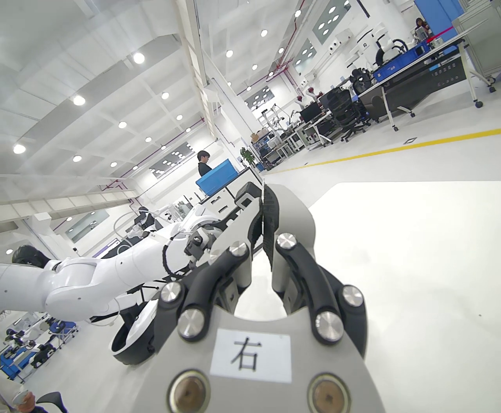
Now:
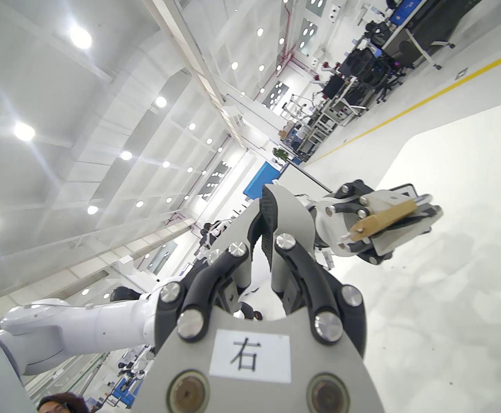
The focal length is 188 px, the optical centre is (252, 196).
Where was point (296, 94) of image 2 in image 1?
[278, 105]
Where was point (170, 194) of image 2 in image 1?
[116, 158]
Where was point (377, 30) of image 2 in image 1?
[360, 78]
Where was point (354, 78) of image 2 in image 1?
[329, 112]
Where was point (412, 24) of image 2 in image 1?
[388, 85]
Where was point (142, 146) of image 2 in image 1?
[101, 96]
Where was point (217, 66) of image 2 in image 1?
[211, 46]
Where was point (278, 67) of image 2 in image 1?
[271, 73]
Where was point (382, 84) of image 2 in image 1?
[350, 126]
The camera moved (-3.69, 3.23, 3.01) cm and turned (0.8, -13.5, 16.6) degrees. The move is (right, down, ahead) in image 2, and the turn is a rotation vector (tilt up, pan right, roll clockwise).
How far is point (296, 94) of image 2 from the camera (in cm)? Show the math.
Same point in image 1: (278, 105)
Lens distortion: small
Without the rotation = (278, 105) rotated by (-0.8, 13.5, -16.6) degrees = (296, 94)
Parallax in x = 296 - 296 = 0 px, too small to triangulate
Estimated depth ≈ 667.9 cm
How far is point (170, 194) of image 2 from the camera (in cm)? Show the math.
Same point in image 1: (116, 158)
Lens distortion: too large to triangulate
Estimated depth ≈ 638.3 cm
